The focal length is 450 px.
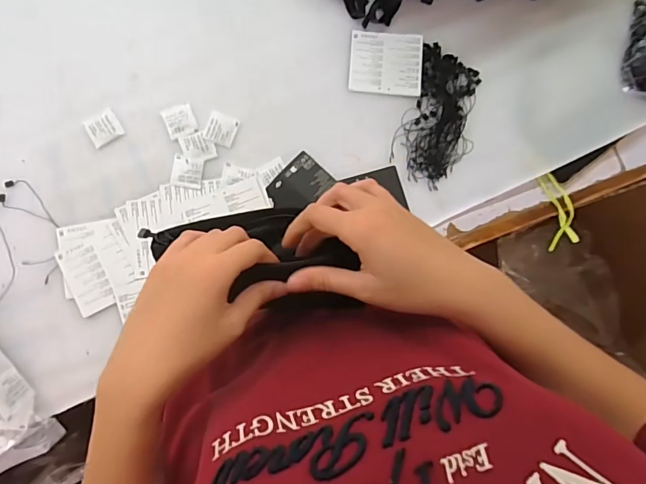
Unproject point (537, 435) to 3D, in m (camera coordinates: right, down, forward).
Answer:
(0.095, 0.085, 0.217)

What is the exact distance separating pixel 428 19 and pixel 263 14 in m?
0.23

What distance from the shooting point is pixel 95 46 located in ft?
1.85

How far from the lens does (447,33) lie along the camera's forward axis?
0.62m

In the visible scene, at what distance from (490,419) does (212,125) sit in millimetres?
474

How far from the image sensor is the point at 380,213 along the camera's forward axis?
314mm

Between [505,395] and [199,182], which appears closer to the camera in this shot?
[505,395]

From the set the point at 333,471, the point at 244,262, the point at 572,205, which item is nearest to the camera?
the point at 333,471

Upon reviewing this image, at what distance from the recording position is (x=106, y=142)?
54.8 cm

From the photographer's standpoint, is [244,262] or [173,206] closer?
[244,262]

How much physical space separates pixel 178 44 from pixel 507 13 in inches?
18.32

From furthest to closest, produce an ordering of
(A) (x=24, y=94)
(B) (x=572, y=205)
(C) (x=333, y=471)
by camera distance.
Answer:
(B) (x=572, y=205) > (A) (x=24, y=94) > (C) (x=333, y=471)

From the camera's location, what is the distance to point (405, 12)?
614mm

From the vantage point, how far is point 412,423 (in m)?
0.23

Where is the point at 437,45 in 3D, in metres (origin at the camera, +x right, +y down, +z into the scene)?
(0.158, -0.278, 0.618)

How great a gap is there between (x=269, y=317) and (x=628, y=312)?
112.8 cm

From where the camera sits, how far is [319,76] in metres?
0.60

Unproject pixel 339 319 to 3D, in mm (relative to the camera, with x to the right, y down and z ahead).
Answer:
(11, 59, 362)

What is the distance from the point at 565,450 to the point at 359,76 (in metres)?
0.51

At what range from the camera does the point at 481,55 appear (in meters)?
0.62

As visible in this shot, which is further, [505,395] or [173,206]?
[173,206]

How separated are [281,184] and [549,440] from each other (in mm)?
422

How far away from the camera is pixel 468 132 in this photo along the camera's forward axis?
613mm
